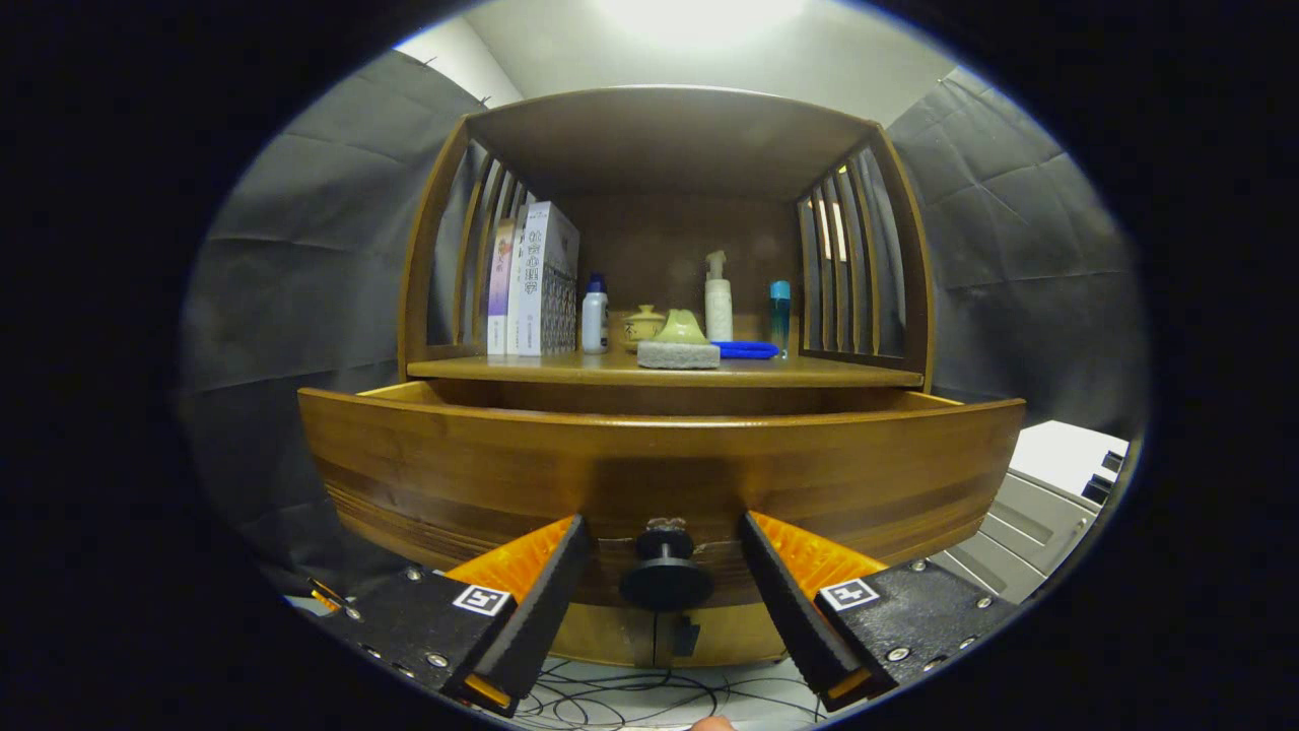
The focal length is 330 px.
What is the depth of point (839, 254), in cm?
42.1
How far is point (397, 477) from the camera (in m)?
0.144
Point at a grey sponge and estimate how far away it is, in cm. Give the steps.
Position in the image: (678, 356)
Endpoints: (637, 353), (720, 358)
Apparent size = sqrt((720 - 637)**2 + (358 - 353)**2) = 83 px
Physical size ~ 7.2 cm
Distance from the camera = focal length * physical size / apparent size = 330 * 7.2 / 83 = 28.6 cm
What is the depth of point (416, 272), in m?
0.260
